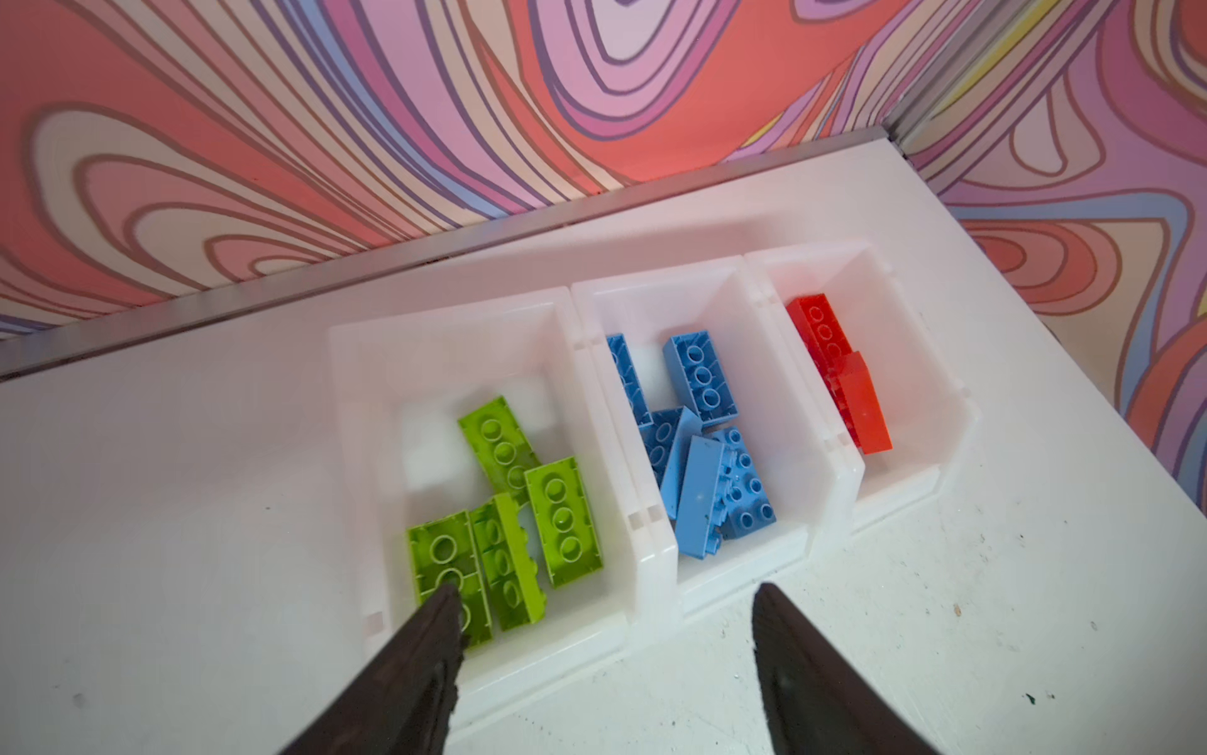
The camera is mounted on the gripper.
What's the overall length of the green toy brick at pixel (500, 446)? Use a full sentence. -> The true length of the green toy brick at pixel (500, 446), not its pixel size, is 0.059 metres.
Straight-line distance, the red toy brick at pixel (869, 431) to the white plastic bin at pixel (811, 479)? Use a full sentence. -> The straight-line distance between the red toy brick at pixel (869, 431) and the white plastic bin at pixel (811, 479) is 0.094 metres.
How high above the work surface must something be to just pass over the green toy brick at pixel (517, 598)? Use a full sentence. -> Measured up from the work surface, the highest point of the green toy brick at pixel (517, 598) is at 0.036 metres.
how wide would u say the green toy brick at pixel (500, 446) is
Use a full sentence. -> The width across the green toy brick at pixel (500, 446) works out to 0.030 metres.
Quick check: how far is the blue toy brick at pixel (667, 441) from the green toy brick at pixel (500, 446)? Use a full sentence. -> The straight-line distance between the blue toy brick at pixel (667, 441) and the green toy brick at pixel (500, 446) is 0.105 metres.
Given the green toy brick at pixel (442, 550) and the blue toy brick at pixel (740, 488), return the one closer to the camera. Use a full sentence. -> Comparing the green toy brick at pixel (442, 550) with the blue toy brick at pixel (740, 488), the nearer to the camera is the green toy brick.
